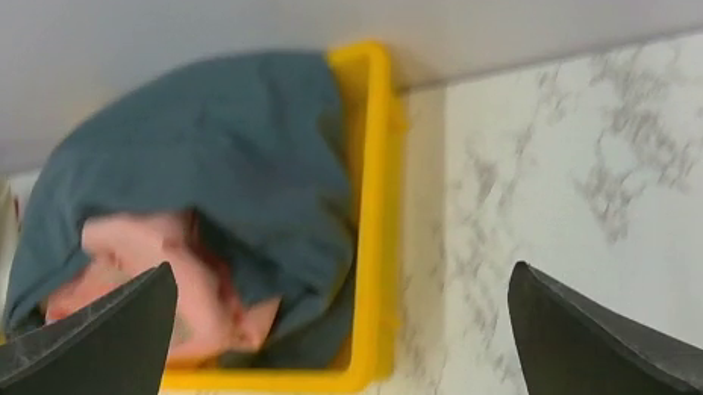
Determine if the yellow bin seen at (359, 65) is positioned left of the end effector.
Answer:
No
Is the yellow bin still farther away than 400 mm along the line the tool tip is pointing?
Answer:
No
